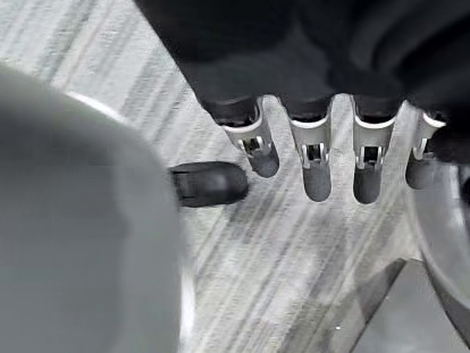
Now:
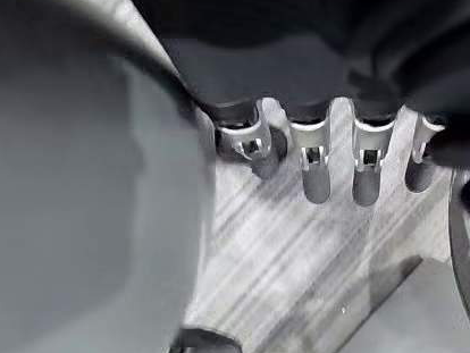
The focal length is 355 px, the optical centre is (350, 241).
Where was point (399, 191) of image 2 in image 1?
hidden
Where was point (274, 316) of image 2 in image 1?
[271, 346]
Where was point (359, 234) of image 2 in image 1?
[337, 250]
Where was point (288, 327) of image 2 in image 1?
out of view
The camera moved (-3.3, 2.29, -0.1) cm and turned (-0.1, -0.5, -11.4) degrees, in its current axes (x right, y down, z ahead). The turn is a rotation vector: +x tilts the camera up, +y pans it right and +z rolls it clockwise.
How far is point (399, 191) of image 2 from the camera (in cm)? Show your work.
Same point in image 1: hidden, so can't triangulate
Estimated depth ≈ 59.8 cm
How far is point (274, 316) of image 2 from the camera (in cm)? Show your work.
Same point in image 1: (271, 346)
Lens distortion: small
Without the rotation = (271, 346) rotated by (0.1, 0.5, 11.4) degrees = (255, 328)
Shift in x = 255 − 274 = -19 px
Pixels from centre = 255 − 350 = -95 px
Depth = (focal length × move right − pixels from centre × move ahead) / shift = (355 × (-3.3) − (-95) × (-0.1)) / (-19) = (-1171.5 − 9.5) / (-19) = -1181 / (-19) = 62.2 cm
